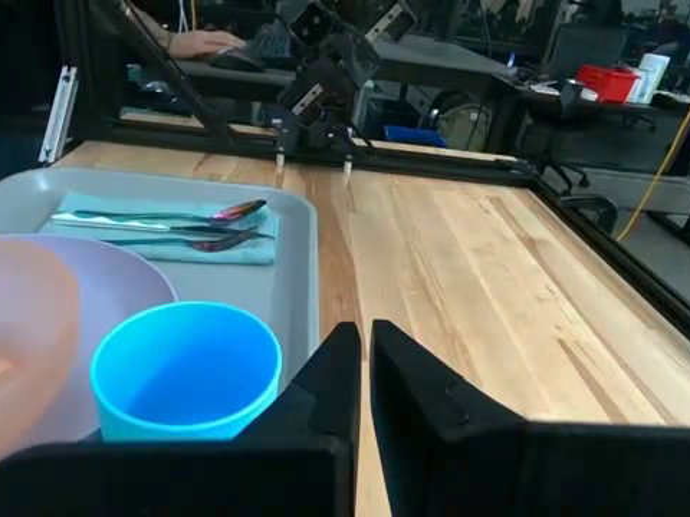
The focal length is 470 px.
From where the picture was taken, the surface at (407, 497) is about 2.8 inches away.
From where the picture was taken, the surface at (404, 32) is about 21.7 inches away.
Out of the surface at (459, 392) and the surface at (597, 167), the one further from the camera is the surface at (597, 167).
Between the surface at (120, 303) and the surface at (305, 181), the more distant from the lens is the surface at (305, 181).
